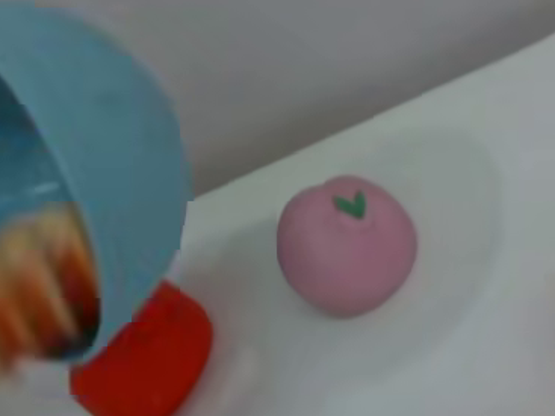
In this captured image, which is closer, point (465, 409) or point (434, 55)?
point (465, 409)

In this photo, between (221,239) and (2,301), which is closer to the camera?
(2,301)

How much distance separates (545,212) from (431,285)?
6.0 centimetres

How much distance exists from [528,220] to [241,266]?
18.9 centimetres

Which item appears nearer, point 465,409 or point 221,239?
point 465,409

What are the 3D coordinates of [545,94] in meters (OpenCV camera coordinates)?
(0.130, -0.056, 0.454)

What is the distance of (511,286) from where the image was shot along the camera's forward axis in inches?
15.41

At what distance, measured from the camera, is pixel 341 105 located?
1.879 feet

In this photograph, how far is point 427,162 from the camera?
0.482 meters

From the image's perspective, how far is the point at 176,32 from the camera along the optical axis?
54.1cm

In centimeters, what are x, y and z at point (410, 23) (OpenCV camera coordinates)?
(7.4, -10.3, 51.1)

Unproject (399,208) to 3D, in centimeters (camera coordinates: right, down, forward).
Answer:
(6.0, 0.0, 45.3)

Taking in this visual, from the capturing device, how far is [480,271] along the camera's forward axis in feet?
1.343

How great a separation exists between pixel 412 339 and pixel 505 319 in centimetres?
4.6

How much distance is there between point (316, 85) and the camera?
56.2 centimetres

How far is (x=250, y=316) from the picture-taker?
0.503 meters

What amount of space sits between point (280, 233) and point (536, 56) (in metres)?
0.161

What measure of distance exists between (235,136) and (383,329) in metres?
0.225

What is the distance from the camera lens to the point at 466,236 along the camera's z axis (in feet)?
1.406

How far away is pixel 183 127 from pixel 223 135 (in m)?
0.027

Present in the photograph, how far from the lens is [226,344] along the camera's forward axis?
50.3 cm
